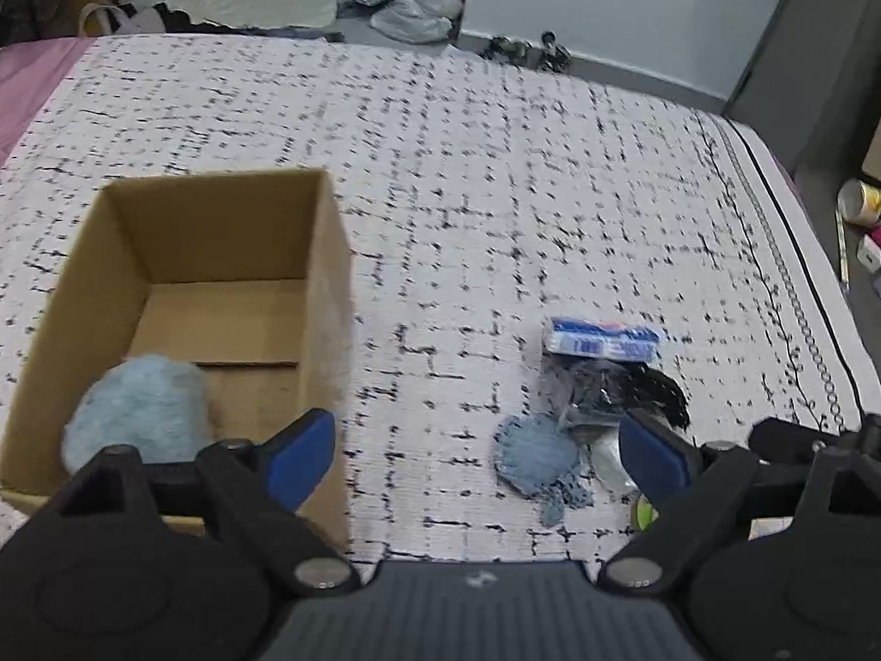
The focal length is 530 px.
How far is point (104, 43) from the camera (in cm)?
52.9
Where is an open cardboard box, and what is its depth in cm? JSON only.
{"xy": [323, 271], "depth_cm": 25.3}
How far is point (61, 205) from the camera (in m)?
0.363
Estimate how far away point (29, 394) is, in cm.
18.7
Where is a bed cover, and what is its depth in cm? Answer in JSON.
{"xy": [487, 170], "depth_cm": 47.9}
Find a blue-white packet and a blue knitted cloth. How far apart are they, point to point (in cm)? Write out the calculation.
Blue-white packet: at (602, 339), depth: about 33.6 cm
Blue knitted cloth: at (537, 457), depth: about 30.3 cm
Offset in the image plane: about 8.1 cm
Depth offset = 33.6 - 30.3 = 3.3 cm
Distance = sqrt(offset in the image plane^2 + depth offset^2) = sqrt(8.1^2 + 3.3^2) = 8.7 cm
